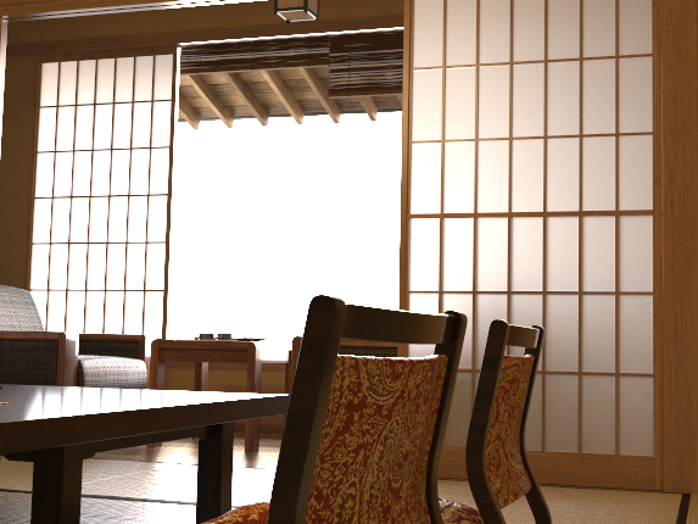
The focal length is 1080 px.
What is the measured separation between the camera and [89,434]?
6.53 feet

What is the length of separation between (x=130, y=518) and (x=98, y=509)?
0.63ft

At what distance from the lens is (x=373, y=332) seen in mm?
1271

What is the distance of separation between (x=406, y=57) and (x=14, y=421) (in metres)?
2.82

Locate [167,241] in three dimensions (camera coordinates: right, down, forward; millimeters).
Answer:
(-1074, -120, 6418)

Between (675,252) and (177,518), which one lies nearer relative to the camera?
(177,518)

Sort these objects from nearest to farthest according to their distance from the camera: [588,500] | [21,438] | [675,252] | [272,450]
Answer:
[21,438], [588,500], [675,252], [272,450]

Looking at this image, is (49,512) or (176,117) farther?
(176,117)

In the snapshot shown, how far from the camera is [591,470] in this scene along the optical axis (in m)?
3.91

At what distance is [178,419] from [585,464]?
2057mm

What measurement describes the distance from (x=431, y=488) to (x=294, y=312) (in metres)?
11.1

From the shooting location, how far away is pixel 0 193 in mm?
6832

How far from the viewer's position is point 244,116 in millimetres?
8308

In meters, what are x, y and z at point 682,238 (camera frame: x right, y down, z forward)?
(1.20, -0.09, 3.85)

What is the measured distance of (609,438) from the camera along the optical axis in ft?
23.0

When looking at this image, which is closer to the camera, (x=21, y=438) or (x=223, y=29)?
(x=21, y=438)

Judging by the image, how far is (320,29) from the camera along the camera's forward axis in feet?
20.3

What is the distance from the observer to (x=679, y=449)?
3.80 metres

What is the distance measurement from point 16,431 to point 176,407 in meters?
0.55

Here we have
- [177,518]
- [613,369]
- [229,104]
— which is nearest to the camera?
[177,518]

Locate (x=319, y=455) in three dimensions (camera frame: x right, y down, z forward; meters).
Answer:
(-0.03, 0.22, 1.23)

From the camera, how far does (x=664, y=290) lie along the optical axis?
3.86m

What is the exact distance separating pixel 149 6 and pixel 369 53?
1776mm
